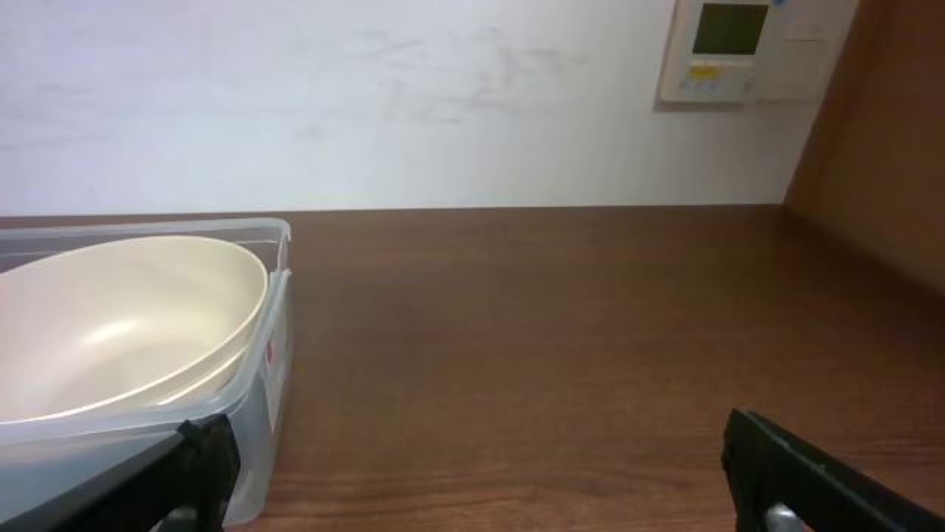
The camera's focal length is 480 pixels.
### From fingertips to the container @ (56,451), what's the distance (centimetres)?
18.5 cm in a straight line.

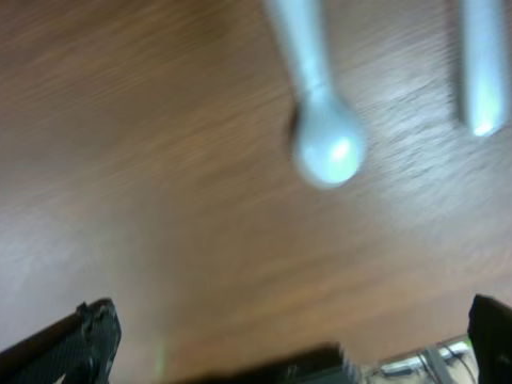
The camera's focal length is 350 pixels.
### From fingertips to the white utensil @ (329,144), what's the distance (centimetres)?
9.9 cm in a straight line.

